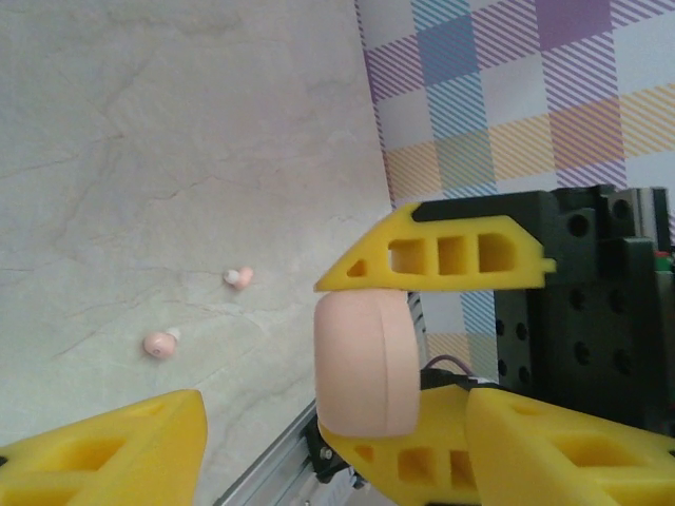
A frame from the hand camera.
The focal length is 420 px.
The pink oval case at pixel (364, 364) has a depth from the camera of 10 cm.
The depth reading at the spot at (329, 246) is 51 cm.
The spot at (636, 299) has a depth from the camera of 10 cm.
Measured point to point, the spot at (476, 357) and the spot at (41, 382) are 69 cm apart.
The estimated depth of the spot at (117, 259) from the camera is 27 cm.
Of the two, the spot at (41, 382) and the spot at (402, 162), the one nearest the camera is the spot at (41, 382).
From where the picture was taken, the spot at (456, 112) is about 68 cm away.
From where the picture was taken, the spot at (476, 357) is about 76 cm away.
